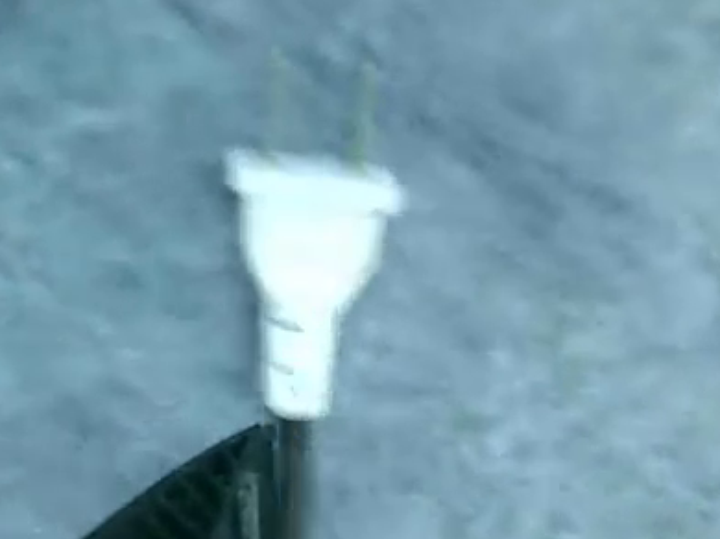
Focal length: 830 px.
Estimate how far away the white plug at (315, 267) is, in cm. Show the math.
Physical span ≈ 4.3 cm
Opposite edges: (315, 155), (315, 418)
Span in the image = 418 − 155 = 263 px
Depth = focal length × physical span / span in the image = 830 × 4.3 / 263 = 13.6 cm
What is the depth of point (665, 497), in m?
0.144
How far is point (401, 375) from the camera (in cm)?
13.6
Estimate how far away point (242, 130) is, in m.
0.121
